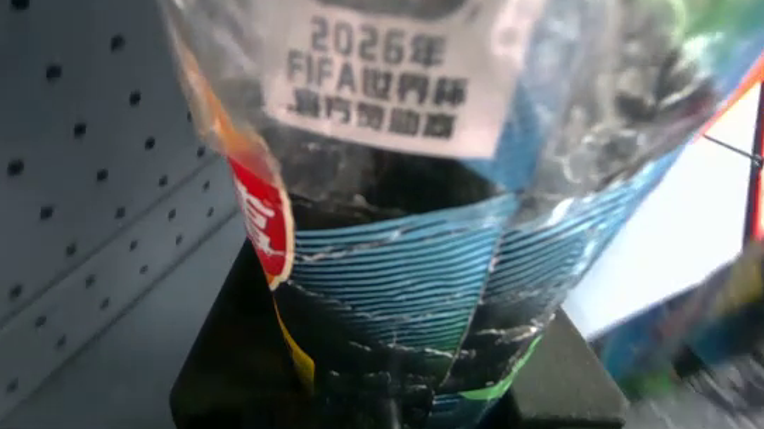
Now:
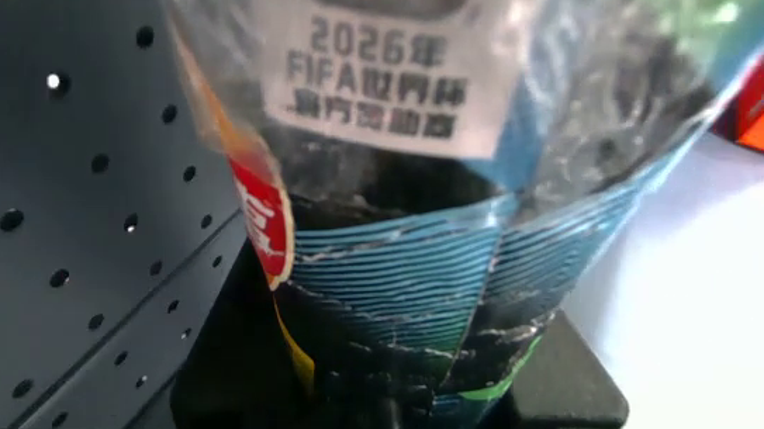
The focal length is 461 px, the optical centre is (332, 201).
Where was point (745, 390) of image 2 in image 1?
[593, 315]
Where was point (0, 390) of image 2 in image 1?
[60, 245]
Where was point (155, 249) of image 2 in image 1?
[164, 167]
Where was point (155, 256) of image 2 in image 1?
[163, 172]
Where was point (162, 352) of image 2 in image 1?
[161, 249]
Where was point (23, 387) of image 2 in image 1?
[72, 247]
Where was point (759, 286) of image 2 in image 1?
[626, 246]
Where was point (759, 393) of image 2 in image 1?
[603, 317]
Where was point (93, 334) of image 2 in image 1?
[118, 221]
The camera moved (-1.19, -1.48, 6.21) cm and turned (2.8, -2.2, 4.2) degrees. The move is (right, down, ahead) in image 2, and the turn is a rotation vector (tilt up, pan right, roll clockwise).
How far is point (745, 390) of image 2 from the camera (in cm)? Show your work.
Same point in image 1: (593, 315)
Lens distortion: small
Corrected for the turn = (593, 315) rotated by (-2.8, 2.2, -4.2) degrees = (629, 321)
Disparity in x = 629 - 745 = -116 px
Pixels from centre = 629 - 332 = 297 px
Depth = (focal length × move right - pixels from centre × move ahead) / disparity = (461 × (-1.19) - 297 × 6.21) / (-116) = (-548.59 - 1844.37) / (-116) = -2392.96 / (-116) = 20.6 cm
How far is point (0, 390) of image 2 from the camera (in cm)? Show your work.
Same point in image 1: (60, 245)
Lens distortion: small
Corrected for the turn = (60, 245) rotated by (-2.8, 2.2, -4.2) degrees = (86, 286)
Disparity in y = 286 - 390 = -104 px
Pixels from centre = 286 - 201 = 85 px
Depth = (focal length × move down - pixels from centre × move ahead) / disparity = (461 × (-1.48) - 85 × 6.21) / (-104) = (-682.28 - 527.85) / (-104) = -1210.13 / (-104) = 11.6 cm
